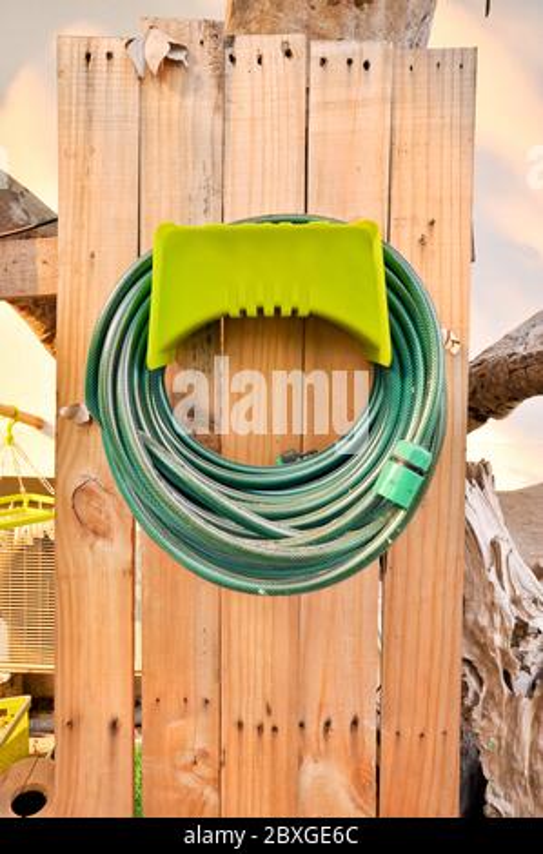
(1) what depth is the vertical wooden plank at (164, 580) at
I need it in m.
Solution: 1.264 m
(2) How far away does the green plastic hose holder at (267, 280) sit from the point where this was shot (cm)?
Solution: 115.1 cm
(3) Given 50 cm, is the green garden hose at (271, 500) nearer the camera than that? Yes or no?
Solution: no
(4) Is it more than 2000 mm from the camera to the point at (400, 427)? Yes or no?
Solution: no
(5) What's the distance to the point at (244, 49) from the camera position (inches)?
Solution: 47.9 in
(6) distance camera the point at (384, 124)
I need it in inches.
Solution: 48.1 in
